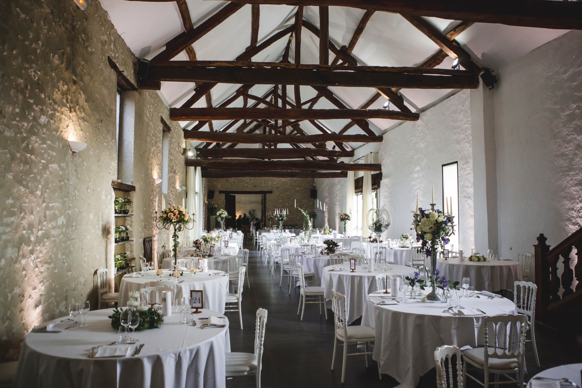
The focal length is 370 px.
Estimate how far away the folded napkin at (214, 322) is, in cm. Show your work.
Opposite edges: (200, 326), (226, 324)
Real size ≈ 20.0 cm
Size in the image = √((226 - 200)² + (326 - 324)²) = 26 px
Distance from the camera = focal length · real size / size in the image = 370 · 20.0 / 26 = 284.6 cm
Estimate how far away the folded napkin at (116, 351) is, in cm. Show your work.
Opposite edges: (91, 352), (136, 349)
Real size ≈ 27.1 cm
Size in the image = √((136 - 91)² + (352 - 349)²) = 45 px
Distance from the camera = focal length · real size / size in the image = 370 · 27.1 / 45 = 222.8 cm
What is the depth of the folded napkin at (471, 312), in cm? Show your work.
Opposite edges: (457, 309), (485, 313)
Real size ≈ 24.3 cm
Size in the image = √((485 - 457)² + (313 - 309)²) = 28 px
Distance from the camera = focal length · real size / size in the image = 370 · 24.3 / 28 = 321.1 cm
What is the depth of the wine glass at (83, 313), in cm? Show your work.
Opposite edges: (84, 302), (84, 327)
Real size ≈ 19.0 cm
Size in the image = 327 - 302 = 25 px
Distance from the camera = focal length · real size / size in the image = 370 · 19.0 / 25 = 281.2 cm
